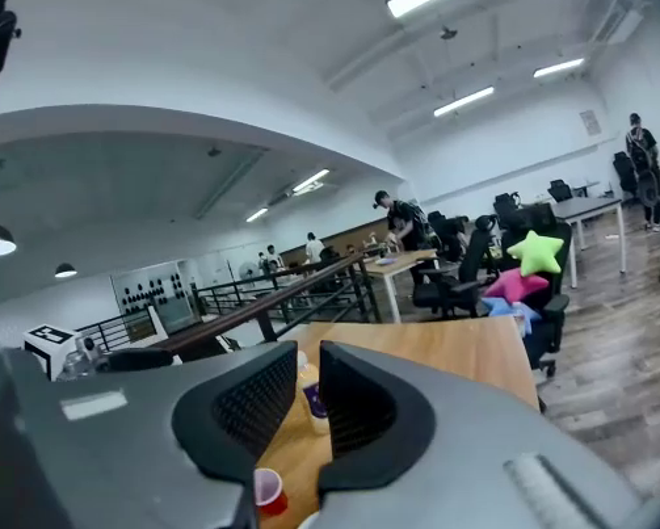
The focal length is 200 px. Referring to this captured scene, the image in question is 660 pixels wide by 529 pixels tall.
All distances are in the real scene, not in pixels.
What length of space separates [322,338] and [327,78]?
362.8 cm

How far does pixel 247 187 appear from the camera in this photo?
534.4 cm

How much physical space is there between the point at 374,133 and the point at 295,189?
269.3 centimetres

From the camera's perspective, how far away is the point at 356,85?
2.75m

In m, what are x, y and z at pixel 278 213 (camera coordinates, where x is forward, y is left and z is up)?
(6.387, 1.711, 1.729)

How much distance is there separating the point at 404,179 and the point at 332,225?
8.919 feet

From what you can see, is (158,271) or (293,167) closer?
(293,167)

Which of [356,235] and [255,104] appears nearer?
[255,104]

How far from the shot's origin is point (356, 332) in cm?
95.1

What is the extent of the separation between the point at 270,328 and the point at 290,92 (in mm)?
2321

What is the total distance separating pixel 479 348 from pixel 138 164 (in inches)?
197.57

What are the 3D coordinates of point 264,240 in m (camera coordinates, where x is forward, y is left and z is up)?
(6.377, 2.196, 0.788)

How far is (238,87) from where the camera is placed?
3.725 ft

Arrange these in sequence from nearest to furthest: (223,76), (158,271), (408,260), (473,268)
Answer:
(223,76) < (473,268) < (408,260) < (158,271)

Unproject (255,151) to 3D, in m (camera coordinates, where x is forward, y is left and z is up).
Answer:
(3.679, 1.567, 2.430)

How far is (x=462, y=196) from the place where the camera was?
4.73m

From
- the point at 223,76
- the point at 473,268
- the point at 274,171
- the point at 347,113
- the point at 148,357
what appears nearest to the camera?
the point at 148,357

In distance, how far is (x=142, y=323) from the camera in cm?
502.2

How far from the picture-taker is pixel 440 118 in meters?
4.11

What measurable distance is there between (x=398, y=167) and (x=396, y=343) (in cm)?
513.4

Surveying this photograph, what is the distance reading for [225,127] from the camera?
1.09 metres

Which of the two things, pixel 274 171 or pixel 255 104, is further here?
pixel 274 171

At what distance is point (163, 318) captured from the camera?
6.12 m
